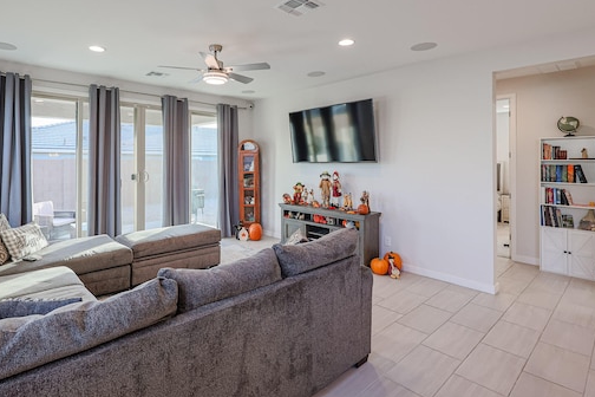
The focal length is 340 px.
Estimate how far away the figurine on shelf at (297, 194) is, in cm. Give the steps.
Opposite edges: (298, 182), (298, 204)
Physical size ≈ 34.0 cm
Size in pixels = 204 - 182 = 22 px
Distance from the camera = focal length * physical size / size in pixels = 340 * 34.0 / 22 = 525.5 cm
